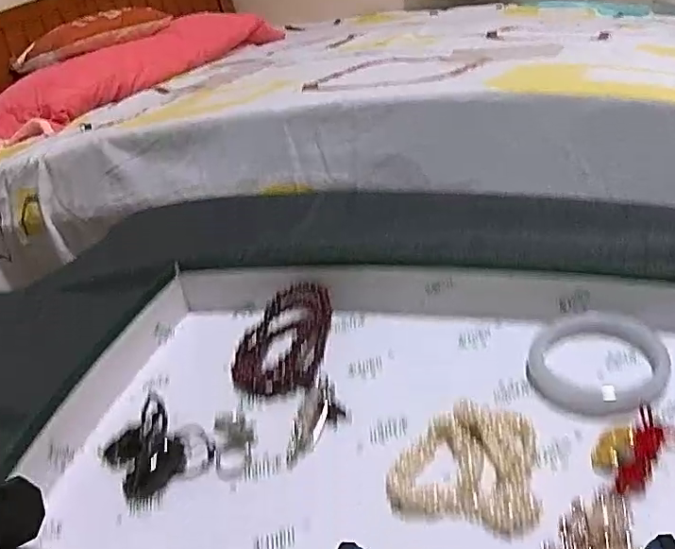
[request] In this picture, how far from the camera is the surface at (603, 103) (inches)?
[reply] Around 17.6 inches.
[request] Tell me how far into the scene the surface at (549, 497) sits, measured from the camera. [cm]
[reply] I'd estimate 19.6 centimetres.
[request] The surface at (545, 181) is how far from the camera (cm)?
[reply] I'd say 48.4 centimetres.
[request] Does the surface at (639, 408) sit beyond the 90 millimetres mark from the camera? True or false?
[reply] true
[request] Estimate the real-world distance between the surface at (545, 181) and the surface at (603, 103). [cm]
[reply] Around 8.8 centimetres.
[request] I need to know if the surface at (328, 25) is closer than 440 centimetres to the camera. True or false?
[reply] true
